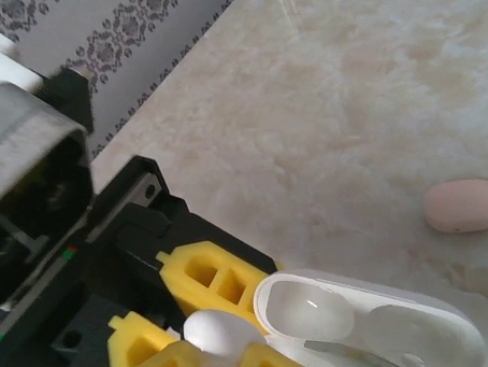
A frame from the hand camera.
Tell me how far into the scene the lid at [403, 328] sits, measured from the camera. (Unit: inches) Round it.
4 inches.
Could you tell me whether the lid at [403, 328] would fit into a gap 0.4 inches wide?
No.
